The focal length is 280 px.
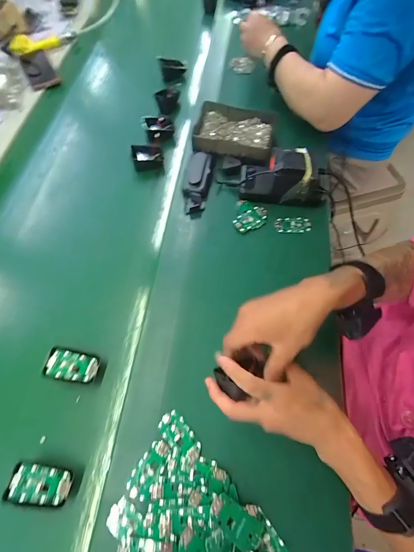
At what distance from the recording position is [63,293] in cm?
63.5

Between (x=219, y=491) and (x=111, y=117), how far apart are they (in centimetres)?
114.8

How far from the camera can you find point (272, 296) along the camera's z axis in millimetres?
334

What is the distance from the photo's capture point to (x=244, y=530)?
303 mm

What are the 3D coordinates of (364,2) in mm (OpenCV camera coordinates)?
(271, -470, 472)

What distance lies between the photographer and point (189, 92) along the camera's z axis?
0.792 metres

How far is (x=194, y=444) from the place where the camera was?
0.353 m

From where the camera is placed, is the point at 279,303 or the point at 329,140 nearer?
the point at 279,303

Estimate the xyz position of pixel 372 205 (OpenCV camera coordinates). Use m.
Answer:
(0.523, -0.224, 0.869)

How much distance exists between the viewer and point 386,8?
1.512ft

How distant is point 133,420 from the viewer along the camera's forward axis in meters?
0.371

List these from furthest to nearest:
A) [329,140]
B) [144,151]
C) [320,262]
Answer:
[329,140] → [144,151] → [320,262]

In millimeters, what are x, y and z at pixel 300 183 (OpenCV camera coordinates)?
(160, -158, 471)

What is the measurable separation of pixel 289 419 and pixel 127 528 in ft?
0.745

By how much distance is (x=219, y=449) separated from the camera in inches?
14.46

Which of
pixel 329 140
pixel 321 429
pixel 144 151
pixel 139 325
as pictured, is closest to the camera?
pixel 321 429

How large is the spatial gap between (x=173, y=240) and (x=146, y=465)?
13.79 inches

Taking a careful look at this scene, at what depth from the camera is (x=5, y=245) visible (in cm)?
56.9

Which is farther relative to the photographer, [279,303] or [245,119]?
[245,119]

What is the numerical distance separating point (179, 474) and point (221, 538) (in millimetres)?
76

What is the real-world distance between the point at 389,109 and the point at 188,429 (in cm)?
75.6

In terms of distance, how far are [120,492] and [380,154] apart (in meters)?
0.879

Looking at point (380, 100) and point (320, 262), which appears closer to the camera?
point (320, 262)
